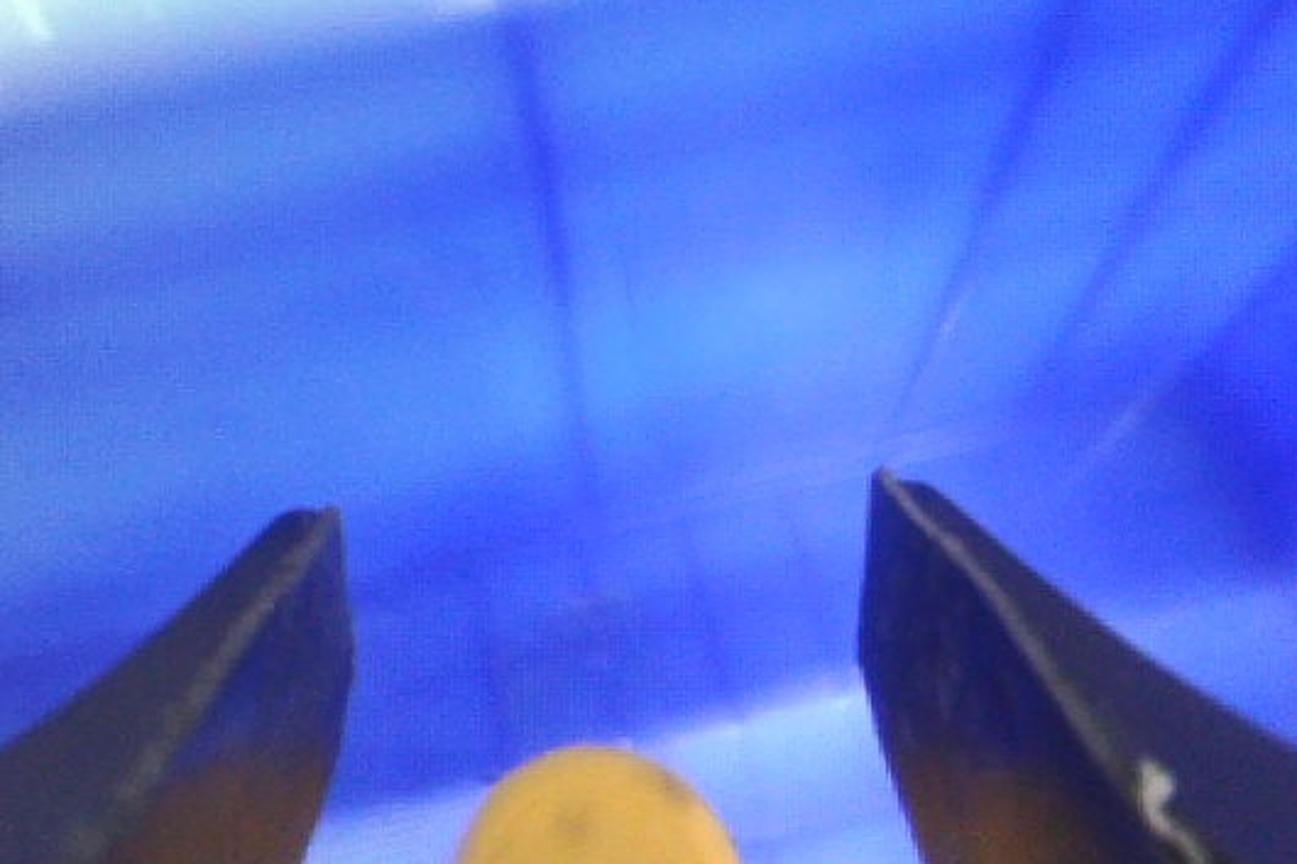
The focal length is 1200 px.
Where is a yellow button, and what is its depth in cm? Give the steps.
Position in the image: (590, 808)
Opposite edges: (483, 808), (710, 808)
Span in pixels = 710 - 483 = 227 px
True span: about 3.4 cm
Depth = focal length * true span / span in pixels = 1200 * 3.4 / 227 = 18.0 cm
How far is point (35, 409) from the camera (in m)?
0.18
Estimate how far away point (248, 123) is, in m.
0.14
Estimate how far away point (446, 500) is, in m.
0.24
